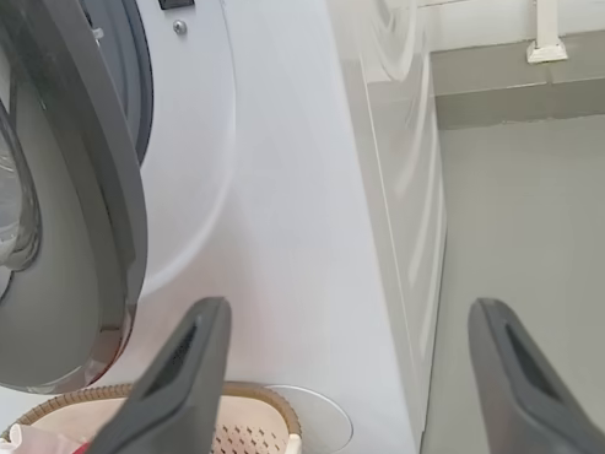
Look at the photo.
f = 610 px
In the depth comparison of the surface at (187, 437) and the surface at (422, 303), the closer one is the surface at (187, 437).
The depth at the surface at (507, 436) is three inches.
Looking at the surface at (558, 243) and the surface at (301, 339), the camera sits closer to the surface at (301, 339).
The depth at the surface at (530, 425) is three inches.
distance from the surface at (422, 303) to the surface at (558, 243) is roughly twelve inches
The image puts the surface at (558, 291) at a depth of twenty-nine inches.
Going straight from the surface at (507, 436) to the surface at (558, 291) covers twenty-eight inches.
